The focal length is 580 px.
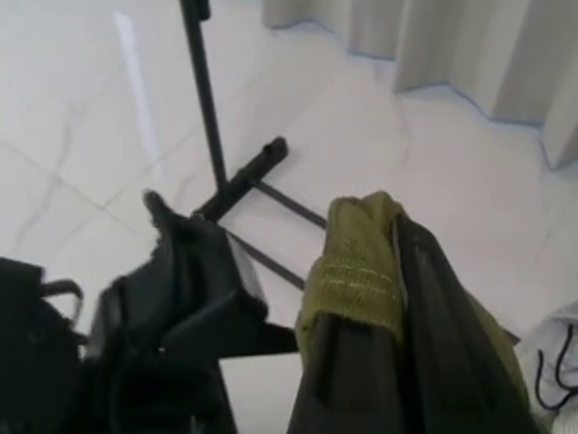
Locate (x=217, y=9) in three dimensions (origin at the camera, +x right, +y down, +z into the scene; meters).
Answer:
(-0.194, -0.572, 1.645)

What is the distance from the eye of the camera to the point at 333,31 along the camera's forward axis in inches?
61.75

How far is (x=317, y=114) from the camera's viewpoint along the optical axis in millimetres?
1419

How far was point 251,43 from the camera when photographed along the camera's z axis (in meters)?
1.563

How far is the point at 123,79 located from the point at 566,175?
1097 mm

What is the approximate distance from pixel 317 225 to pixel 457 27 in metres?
0.571

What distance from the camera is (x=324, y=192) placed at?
1277mm

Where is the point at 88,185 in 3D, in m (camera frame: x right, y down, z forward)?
(-0.433, -0.066, 1.287)

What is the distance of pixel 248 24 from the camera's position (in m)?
1.611

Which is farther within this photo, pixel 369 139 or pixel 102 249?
pixel 369 139

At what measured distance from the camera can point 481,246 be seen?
1190 millimetres

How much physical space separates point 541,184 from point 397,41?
508mm

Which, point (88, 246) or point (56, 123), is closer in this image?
point (88, 246)

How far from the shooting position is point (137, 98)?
1445 millimetres

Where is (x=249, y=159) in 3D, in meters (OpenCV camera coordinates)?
(-0.087, -0.130, 1.337)

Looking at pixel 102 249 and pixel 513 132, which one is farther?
pixel 513 132

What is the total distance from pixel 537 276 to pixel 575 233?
0.150 meters

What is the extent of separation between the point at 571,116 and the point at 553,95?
0.097 m

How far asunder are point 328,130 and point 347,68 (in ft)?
0.735

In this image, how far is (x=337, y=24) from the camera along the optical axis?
5.043 ft

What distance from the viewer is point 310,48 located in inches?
61.15
